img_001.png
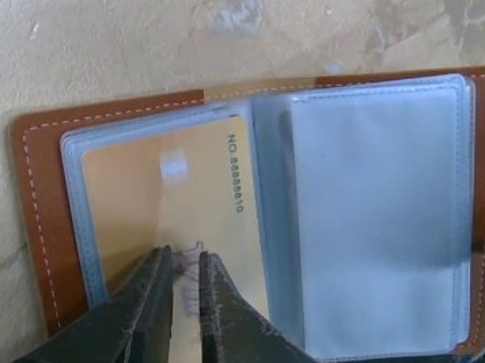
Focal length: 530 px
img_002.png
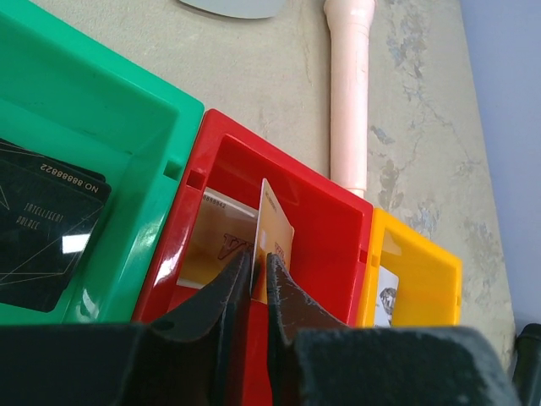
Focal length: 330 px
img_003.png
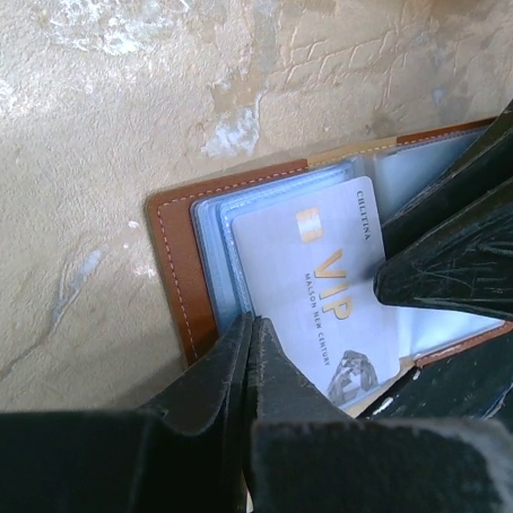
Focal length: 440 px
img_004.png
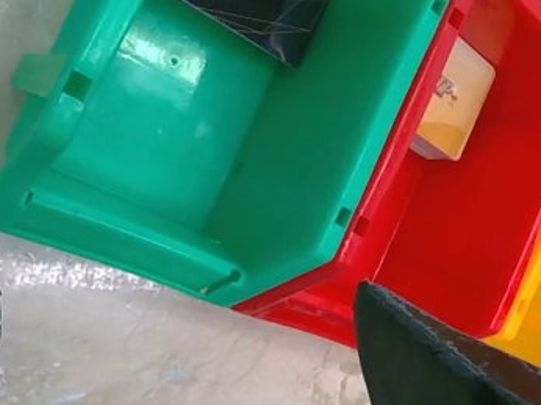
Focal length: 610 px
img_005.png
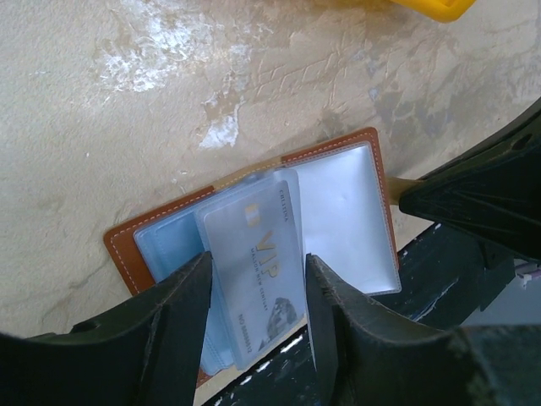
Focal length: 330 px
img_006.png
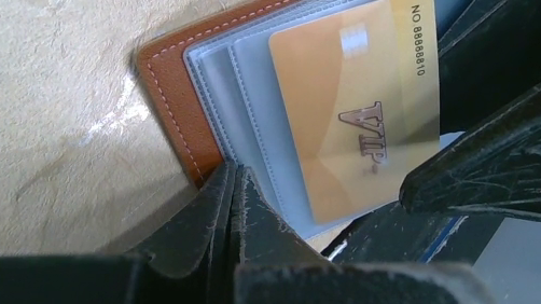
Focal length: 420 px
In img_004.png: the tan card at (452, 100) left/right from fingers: Right 0.134 m.
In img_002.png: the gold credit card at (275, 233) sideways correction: Right 0.008 m.
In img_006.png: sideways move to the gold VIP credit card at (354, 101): Right 0.041 m.
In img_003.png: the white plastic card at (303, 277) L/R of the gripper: Right.
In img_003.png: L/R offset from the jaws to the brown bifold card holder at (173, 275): Left 0.025 m.
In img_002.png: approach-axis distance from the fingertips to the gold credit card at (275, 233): 0.027 m.
